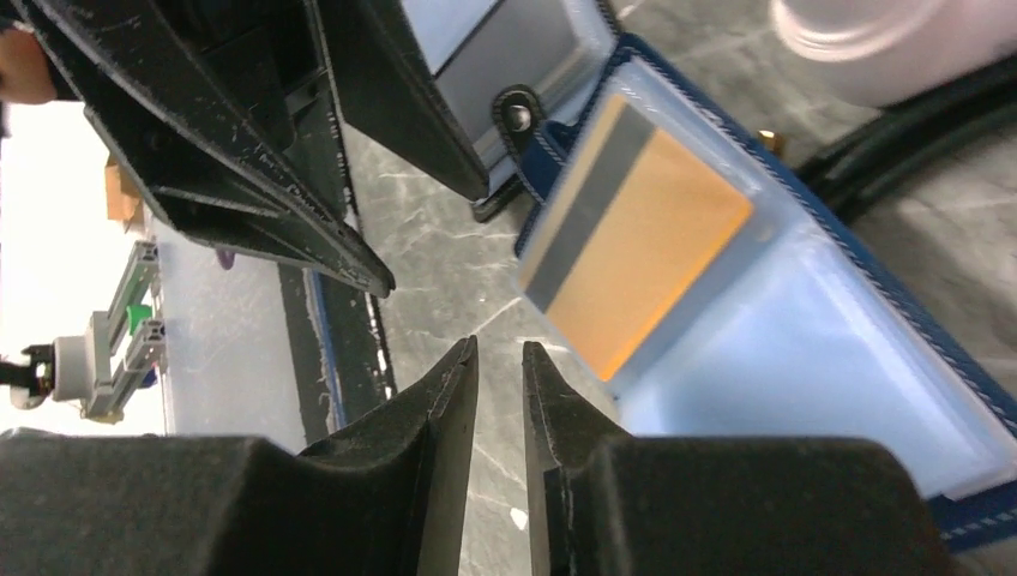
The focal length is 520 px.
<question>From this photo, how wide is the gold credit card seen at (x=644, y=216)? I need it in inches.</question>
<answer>Roughly 2.1 in.</answer>
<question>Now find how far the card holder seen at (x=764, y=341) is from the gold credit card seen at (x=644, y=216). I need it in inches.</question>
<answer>Roughly 1.9 in.</answer>
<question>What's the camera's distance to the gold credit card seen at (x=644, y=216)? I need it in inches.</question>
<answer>About 6.2 in from the camera.</answer>
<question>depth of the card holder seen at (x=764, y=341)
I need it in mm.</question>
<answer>The card holder seen at (x=764, y=341) sits about 138 mm away.</answer>
